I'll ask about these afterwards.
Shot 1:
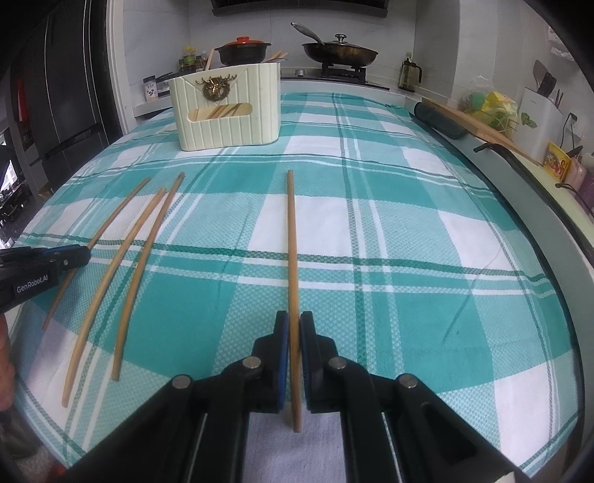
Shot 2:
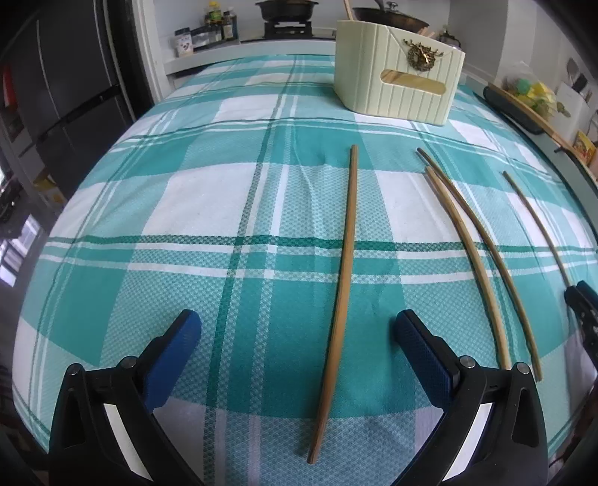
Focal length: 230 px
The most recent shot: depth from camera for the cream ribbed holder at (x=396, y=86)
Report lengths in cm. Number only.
20.8
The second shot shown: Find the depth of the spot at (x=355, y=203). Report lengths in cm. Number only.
15.4
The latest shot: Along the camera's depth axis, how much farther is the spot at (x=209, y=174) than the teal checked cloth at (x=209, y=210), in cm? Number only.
2.4
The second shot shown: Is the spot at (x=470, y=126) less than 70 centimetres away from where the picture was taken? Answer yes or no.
yes
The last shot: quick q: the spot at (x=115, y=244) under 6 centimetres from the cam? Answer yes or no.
no
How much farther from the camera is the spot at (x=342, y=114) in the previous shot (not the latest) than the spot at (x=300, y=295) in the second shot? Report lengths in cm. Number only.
33.2
